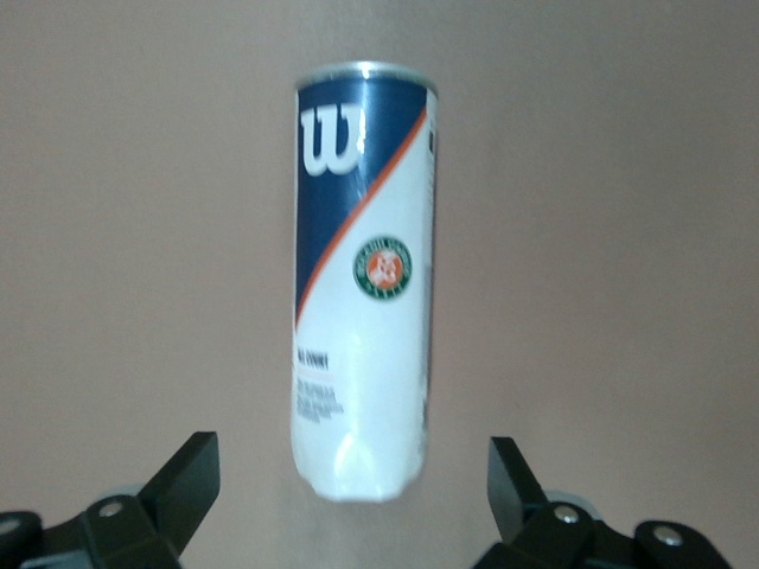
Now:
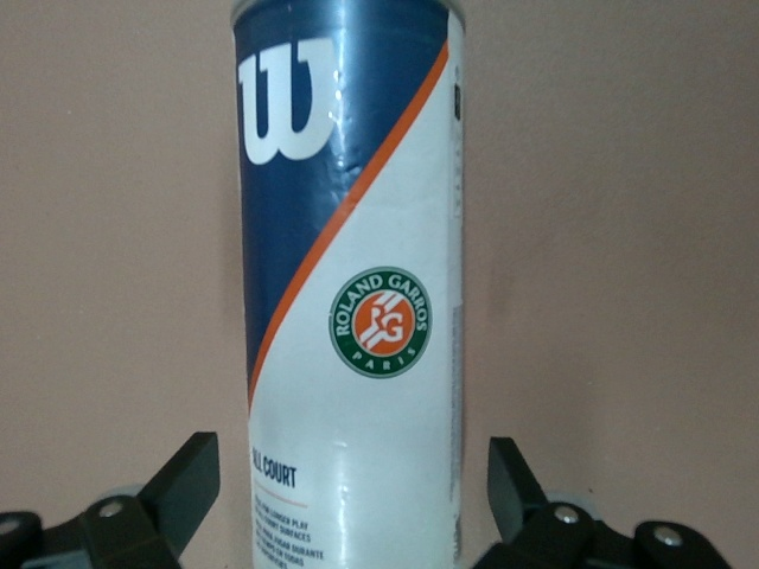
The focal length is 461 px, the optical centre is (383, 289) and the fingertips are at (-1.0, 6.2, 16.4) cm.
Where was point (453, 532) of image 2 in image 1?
[422, 409]
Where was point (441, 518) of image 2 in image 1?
[414, 394]
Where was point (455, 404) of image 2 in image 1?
[426, 325]
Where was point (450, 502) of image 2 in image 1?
[419, 385]
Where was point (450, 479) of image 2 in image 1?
[420, 371]
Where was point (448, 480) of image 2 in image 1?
[419, 371]
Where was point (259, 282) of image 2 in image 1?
[308, 242]
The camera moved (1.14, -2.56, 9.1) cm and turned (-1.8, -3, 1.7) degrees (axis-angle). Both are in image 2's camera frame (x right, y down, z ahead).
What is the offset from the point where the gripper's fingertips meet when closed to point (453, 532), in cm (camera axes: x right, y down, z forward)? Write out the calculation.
In image 1: (422, 409)
Lens distortion: small
Without the rotation = (422, 409) rotated by (1.8, 3, -1.7) degrees = (449, 393)
Parallax in y = 393 - 532 = -139 px
Pixels from centre = 393 - 289 = 104 px
Depth = (focal length × move down - pixels from centre × move ahead) / parallax = (461 × (-2.56) - 104 × 9.1) / (-139) = (-1180.16 - 946.4) / (-139) = -2126.56 / (-139) = 15.3 cm
Right of the camera ≈ 2.4 cm
Down from the camera ≈ 8.2 cm
Offset = (right, down, depth) - fingertips = (2.4, 8.2, 15.3) - (-1.0, 6.2, 16.4) = (3.4, 2.0, -1.1) cm
Between the fingers? no
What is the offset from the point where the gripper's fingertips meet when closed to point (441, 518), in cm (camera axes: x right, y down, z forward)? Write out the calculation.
In image 1: (414, 394)
Lens distortion: small
Without the rotation = (414, 394) rotated by (1.8, 3, -1.7) degrees = (441, 378)
Parallax in y = 378 - 518 = -140 px
Pixels from centre = 378 - 289 = 89 px
Depth = (focal length × move down - pixels from centre × move ahead) / parallax = (461 × (-2.56) - 89 × 9.1) / (-140) = (-1180.16 - 809.9) / (-140) = -1990.06 / (-140) = 14.2 cm
Right of the camera = (x - centre x) × depth / focal length = (441 - 383) × 14.2 / 461 = 1.8 cm
Down from the camera = (y - centre y) × depth / focal length = (518 - 289) × 14.2 / 461 = 7.1 cm
Offset = (right, down, depth) - fingertips = (1.8, 7.1, 14.2) - (-1.0, 6.2, 16.4) = (2.8, 0.9, -2.2) cm
Between the fingers? maybe
